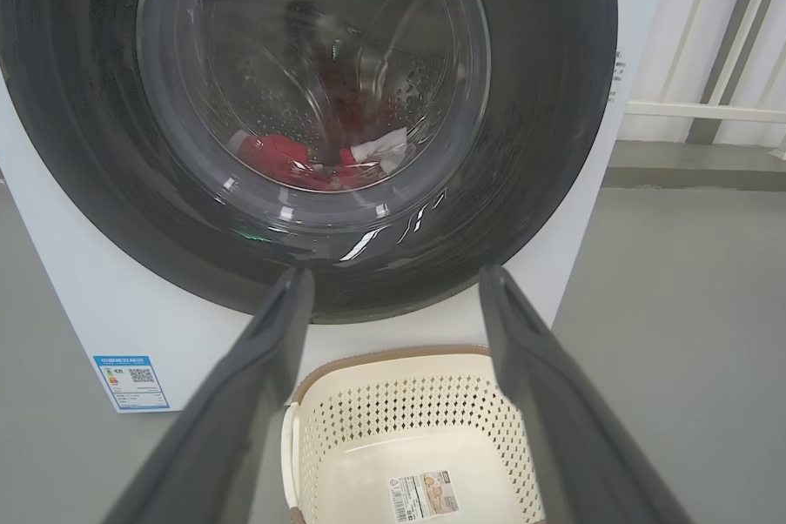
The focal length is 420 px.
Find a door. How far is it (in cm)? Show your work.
Position in the image: (543, 124)
Edges: (18, 114), (602, 114)
Apparent span = 602 − 18 = 584 px
Actual span ≈ 45.9 cm
Depth = focal length × actual span / apparent span = 420 × 45.9 / 584 = 33.0 cm
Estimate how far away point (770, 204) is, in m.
1.133
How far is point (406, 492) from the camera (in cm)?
51.2
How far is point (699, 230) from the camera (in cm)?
103.4
